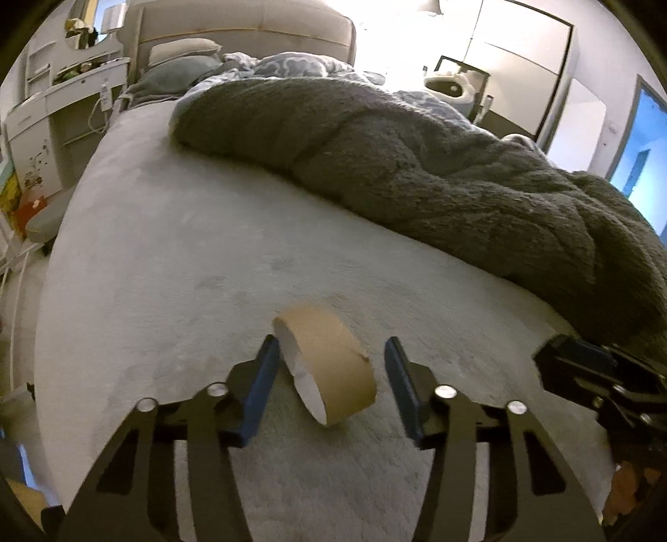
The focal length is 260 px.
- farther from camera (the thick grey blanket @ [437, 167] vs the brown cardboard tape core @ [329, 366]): The thick grey blanket
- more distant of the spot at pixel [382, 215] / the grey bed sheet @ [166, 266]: The spot at pixel [382, 215]
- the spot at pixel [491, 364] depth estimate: 14.4 cm
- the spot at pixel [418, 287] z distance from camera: 18.0 cm
